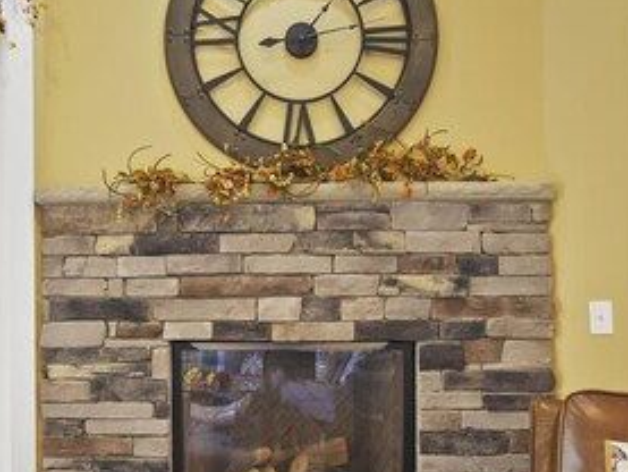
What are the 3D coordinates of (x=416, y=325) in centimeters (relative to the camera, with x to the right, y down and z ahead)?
(34, 31, 189)

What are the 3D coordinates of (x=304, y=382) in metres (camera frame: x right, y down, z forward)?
(-0.04, 0.53, 1.94)

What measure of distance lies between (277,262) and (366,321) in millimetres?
359

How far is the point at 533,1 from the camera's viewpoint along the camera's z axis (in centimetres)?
218

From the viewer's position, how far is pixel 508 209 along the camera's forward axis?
1.96 m

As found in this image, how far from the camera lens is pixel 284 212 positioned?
188cm

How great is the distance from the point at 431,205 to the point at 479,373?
593 millimetres

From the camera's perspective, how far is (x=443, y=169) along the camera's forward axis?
6.52ft

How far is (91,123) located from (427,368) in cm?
144

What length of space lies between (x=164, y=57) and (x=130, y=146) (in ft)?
1.11

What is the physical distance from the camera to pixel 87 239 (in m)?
1.84

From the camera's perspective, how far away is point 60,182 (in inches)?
74.9

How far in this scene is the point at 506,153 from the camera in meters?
2.10

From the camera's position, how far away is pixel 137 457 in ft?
5.84

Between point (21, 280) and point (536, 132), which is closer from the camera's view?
point (21, 280)

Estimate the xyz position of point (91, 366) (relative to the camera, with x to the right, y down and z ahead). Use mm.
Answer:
(-756, 447, 1800)

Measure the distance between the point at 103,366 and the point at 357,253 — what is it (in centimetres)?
94

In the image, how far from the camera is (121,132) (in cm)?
196

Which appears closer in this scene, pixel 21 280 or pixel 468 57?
pixel 21 280

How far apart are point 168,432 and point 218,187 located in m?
0.84
